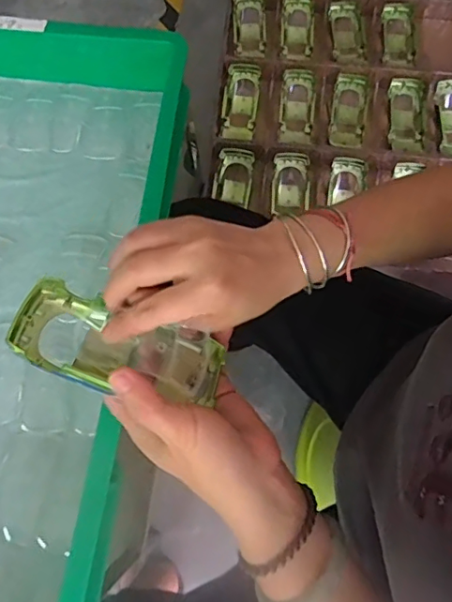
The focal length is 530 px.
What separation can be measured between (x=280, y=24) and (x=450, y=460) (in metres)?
0.748

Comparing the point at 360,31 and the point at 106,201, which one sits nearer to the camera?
the point at 106,201

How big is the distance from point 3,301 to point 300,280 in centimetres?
27.3

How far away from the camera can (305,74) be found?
0.763 meters

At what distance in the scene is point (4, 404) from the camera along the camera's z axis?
0.462 m

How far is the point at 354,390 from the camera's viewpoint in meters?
0.589

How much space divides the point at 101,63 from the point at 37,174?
0.128 m

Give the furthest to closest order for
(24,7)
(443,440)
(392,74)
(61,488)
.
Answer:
(24,7), (392,74), (61,488), (443,440)

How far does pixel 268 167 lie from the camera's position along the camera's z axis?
74.9 cm

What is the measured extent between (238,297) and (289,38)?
669 millimetres

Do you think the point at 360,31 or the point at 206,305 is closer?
the point at 206,305

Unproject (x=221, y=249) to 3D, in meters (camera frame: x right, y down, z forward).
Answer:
(-0.002, -0.032, 0.316)

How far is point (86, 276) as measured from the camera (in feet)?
1.582

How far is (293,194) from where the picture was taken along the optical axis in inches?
29.35

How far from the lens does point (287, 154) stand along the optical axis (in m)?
0.729

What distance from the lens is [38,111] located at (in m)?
0.519

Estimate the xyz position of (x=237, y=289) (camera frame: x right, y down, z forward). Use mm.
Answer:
(7, -8, 314)

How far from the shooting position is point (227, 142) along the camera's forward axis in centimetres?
73.3

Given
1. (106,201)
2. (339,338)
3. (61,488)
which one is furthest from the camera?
(339,338)

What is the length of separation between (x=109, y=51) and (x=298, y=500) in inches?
16.29

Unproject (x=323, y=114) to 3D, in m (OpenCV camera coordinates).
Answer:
(0.149, -0.282, 0.762)

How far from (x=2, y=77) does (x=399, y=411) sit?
497 millimetres

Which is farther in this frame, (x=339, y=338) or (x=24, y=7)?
(x=24, y=7)
